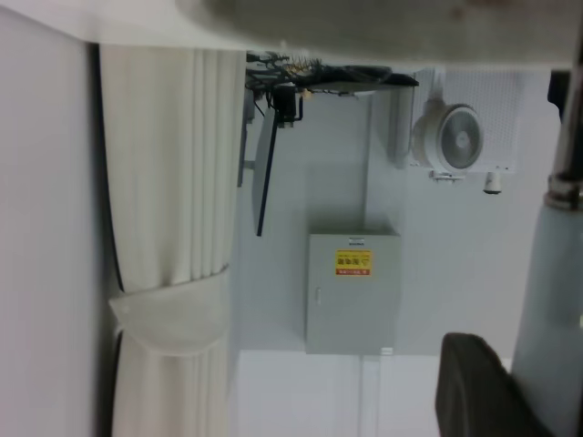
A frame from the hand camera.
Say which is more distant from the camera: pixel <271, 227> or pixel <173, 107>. Pixel <271, 227>.
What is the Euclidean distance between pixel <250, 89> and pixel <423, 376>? 2.30 m.
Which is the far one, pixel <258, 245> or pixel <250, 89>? Pixel <258, 245>.
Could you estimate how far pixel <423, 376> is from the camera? 3.55 m.
